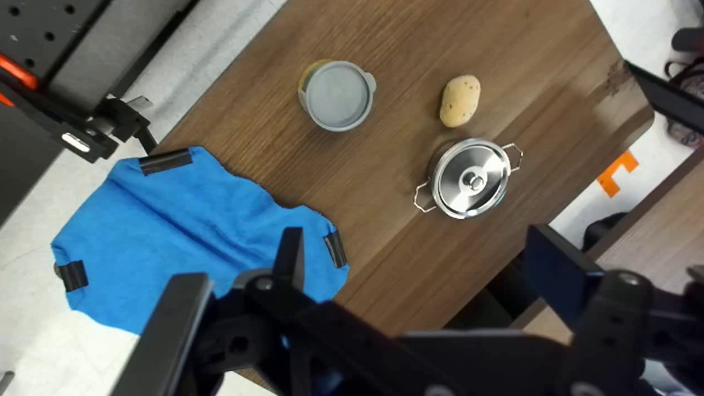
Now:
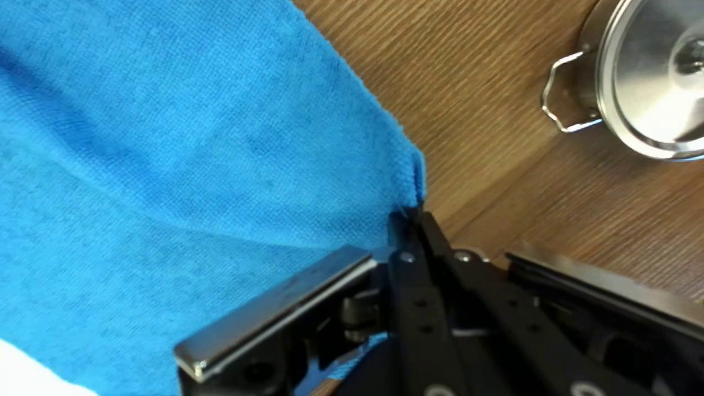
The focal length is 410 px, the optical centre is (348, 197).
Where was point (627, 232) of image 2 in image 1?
[459, 248]
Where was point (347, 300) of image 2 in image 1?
on the gripper
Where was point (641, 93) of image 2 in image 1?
[450, 193]
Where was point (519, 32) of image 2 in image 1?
[398, 175]
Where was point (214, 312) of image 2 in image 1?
hidden
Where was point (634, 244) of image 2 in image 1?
[463, 253]
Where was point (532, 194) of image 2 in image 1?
[414, 238]
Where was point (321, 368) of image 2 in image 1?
on the gripper
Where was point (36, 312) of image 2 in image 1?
hidden
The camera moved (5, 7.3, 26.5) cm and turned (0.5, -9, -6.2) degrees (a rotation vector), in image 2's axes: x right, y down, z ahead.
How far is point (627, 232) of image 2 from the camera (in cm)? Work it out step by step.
In image 1: (459, 248)
Lens distortion: small
Corrected for the turn = (459, 248) rotated by (-0.5, 9, 6.2) degrees = (525, 271)
Disparity in x = 525 - 627 = -102 px
Pixels from centre = 525 - 348 = 177 px
Depth = (focal length × move right - pixels from centre × move ahead) / disparity = (410 × 5 - 177 × 26.5) / (-102) = (2050 - 4690.5) / (-102) = -2640.5 / (-102) = 25.9 cm
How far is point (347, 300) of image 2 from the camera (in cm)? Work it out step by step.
In image 1: it moves with the camera, so can't triangulate
Depth ≈ 11.5 cm
